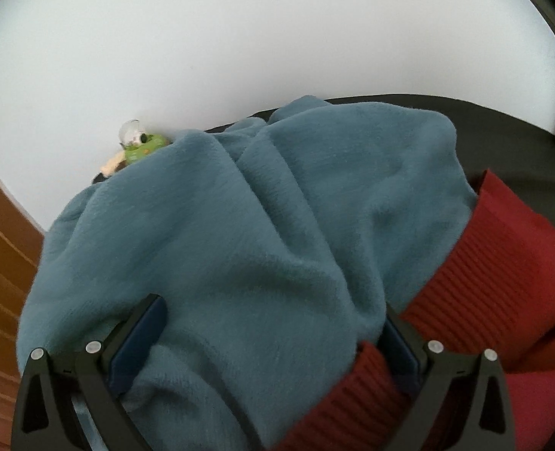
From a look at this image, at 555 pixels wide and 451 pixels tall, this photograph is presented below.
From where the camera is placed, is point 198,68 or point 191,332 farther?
point 198,68

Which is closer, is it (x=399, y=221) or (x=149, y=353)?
(x=149, y=353)

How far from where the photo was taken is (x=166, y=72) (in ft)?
0.825

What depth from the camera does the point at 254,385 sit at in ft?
0.241

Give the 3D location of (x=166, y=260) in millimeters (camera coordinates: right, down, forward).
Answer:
(-53, 17, 102)

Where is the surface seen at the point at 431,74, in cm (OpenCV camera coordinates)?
(25.7, -24.3, 25.5)

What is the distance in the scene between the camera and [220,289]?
0.095m

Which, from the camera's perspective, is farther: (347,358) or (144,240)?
(144,240)

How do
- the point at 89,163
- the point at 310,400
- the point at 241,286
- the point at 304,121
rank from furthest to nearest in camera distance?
the point at 89,163 > the point at 304,121 > the point at 241,286 > the point at 310,400

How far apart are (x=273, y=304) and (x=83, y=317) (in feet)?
0.319

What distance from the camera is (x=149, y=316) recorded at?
8.3 cm

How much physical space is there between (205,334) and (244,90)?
31.9 cm

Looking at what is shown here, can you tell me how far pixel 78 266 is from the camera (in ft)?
0.289

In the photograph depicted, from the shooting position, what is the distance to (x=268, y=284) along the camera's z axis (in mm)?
93

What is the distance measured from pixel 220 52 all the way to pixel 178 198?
0.257 meters

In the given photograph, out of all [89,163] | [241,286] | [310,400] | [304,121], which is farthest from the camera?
[89,163]

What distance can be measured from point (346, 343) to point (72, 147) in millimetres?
539

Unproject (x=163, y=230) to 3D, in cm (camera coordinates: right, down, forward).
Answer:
(-5.7, 0.3, 10.6)

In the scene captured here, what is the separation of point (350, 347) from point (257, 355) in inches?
1.40

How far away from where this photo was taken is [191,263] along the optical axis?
0.330ft

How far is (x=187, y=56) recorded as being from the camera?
0.239 metres

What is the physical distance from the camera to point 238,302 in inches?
3.62

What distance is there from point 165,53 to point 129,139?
158 mm
